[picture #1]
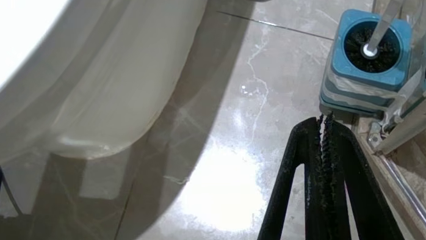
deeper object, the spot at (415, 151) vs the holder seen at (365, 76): the spot at (415, 151)
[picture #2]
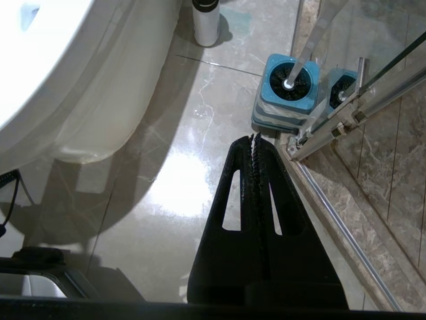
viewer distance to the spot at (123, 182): 657 mm
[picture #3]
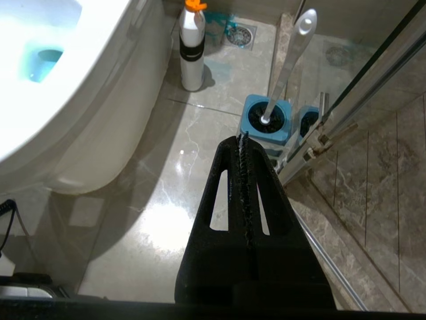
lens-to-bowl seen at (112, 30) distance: 372 mm
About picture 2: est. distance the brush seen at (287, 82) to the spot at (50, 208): 577 mm
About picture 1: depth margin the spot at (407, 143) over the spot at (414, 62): 100 mm
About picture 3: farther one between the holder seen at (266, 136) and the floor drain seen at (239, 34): the floor drain
